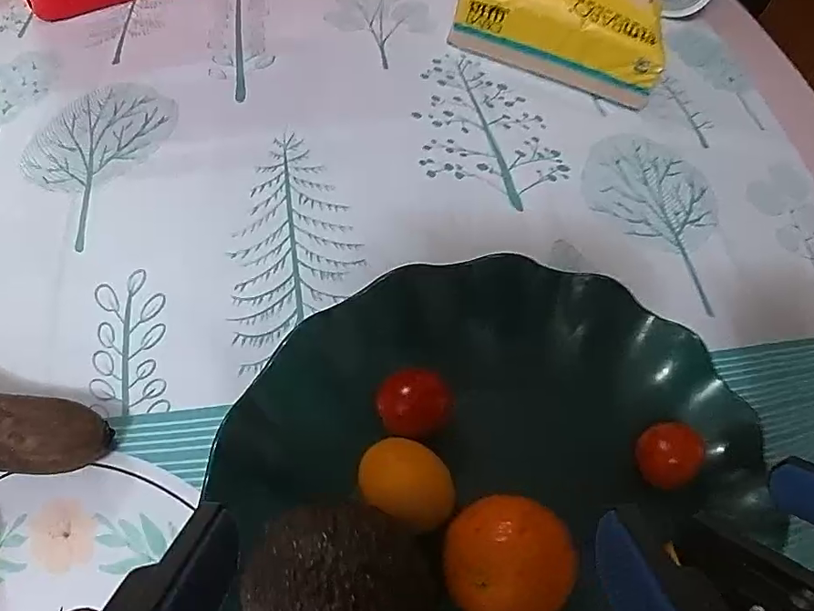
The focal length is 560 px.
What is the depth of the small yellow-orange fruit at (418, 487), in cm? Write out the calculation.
Actual size ≈ 3.6 cm
Edge pixels: (361, 457), (454, 506)
Apparent size = √((454 - 361)² + (506 - 457)²) = 105 px
Depth = focal length · actual size / apparent size = 560 · 3.6 / 105 = 19.2 cm
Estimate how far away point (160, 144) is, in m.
0.265
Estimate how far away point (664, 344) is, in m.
0.228
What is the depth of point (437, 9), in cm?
33.8
